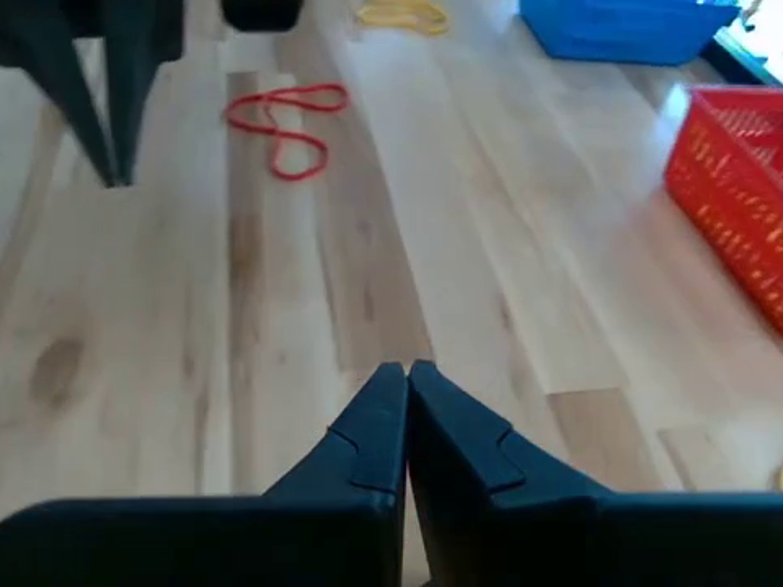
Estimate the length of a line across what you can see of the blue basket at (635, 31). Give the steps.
Real size ≈ 14.0 cm
Edges: (534, 32), (715, 32)
Apparent size = 715 − 534 = 181 px
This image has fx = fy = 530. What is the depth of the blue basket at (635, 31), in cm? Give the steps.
Distance = focal length × real size ÷ apparent size = 530 × 14.0 ÷ 181 = 41.0 cm
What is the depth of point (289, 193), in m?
0.284
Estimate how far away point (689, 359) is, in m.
0.251
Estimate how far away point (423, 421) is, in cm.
8.3
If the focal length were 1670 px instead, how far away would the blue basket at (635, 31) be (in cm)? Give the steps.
Distance = focal length × real size ÷ apparent size = 1670 × 14.0 ÷ 181 = 129.2 cm
